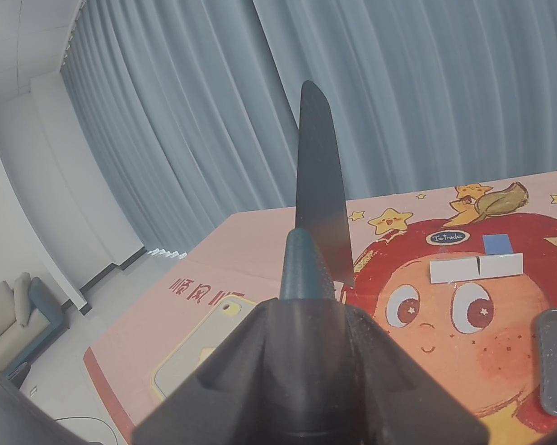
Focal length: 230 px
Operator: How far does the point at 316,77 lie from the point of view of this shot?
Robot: Roughly 33.3 in.
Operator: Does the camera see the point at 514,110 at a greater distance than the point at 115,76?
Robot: no
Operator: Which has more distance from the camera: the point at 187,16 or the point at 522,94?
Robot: The point at 187,16.
